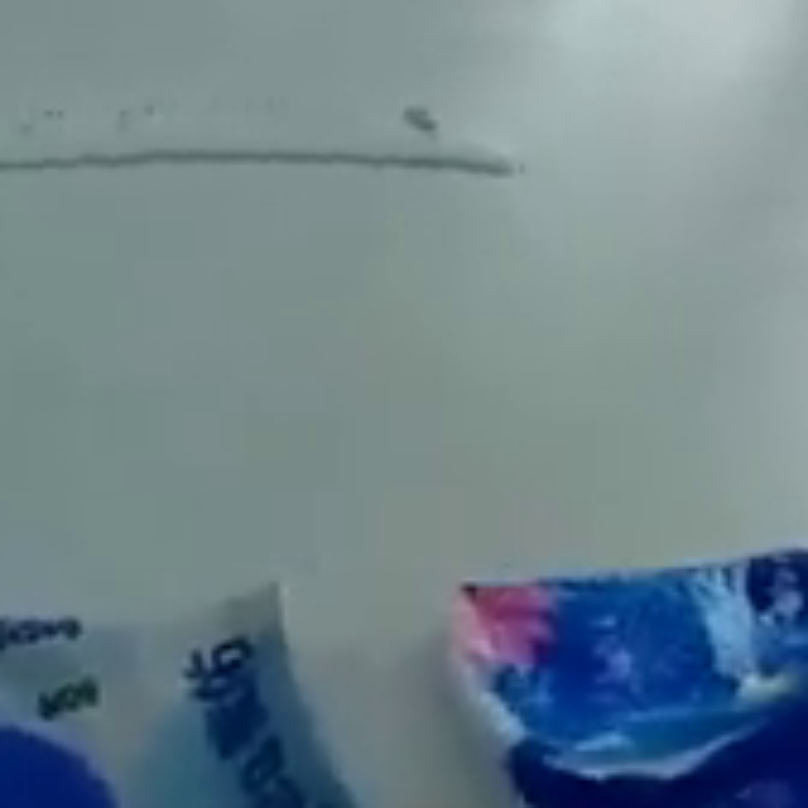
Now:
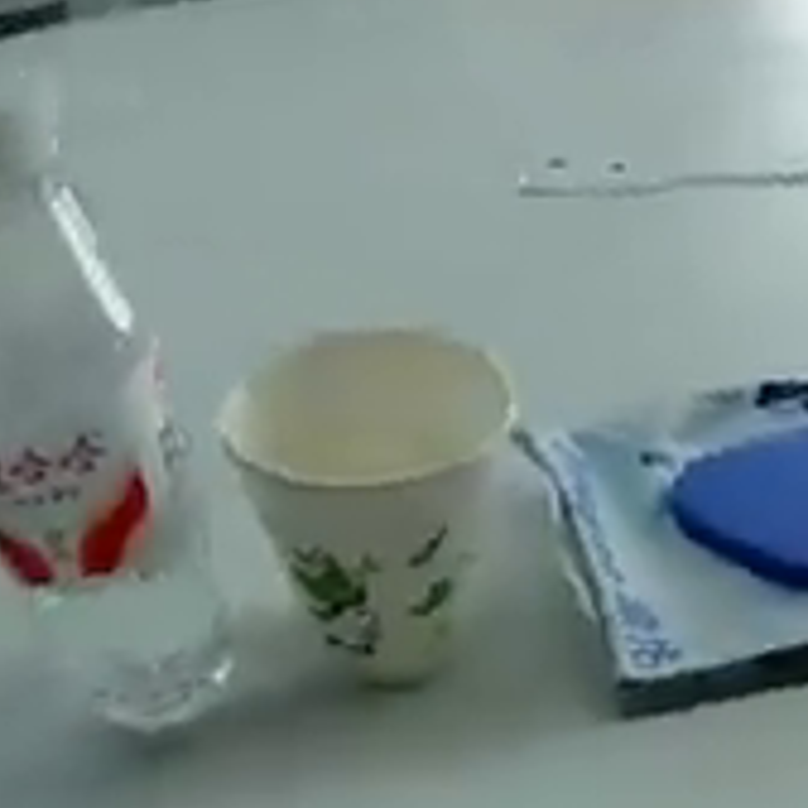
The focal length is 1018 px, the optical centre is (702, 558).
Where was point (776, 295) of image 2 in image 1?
[40, 386]
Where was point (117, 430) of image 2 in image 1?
out of view
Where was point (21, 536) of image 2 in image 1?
out of view
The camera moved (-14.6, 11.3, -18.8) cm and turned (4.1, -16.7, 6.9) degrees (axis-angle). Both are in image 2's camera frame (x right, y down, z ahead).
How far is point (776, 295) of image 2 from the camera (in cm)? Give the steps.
Match in image 1: (40, 386)
Lens distortion: too large to triangulate
Depth by eye ≈ 46.8 cm
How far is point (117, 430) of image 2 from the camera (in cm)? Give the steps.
Match in image 1: out of view, so can't triangulate
Depth by eye ≈ 19.3 cm
